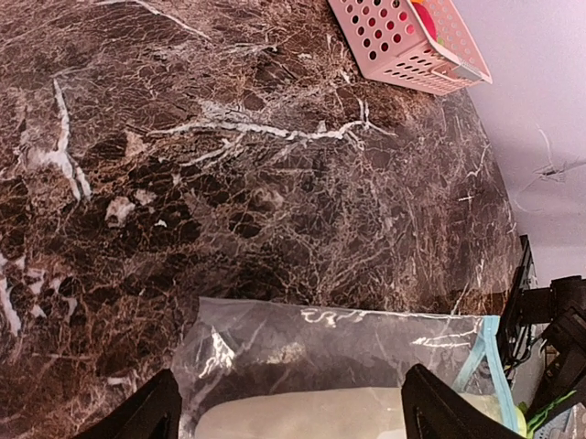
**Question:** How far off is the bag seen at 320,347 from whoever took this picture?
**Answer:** 18.9 cm.

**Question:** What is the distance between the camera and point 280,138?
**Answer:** 20.4 cm.

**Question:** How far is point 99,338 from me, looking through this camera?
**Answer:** 12.0 cm.

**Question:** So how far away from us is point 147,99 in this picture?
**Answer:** 15.6 cm.

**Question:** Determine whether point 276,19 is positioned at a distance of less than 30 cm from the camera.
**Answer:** Yes.

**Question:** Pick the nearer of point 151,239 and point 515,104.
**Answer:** Point 151,239.

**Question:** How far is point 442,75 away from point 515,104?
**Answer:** 36.2 cm.

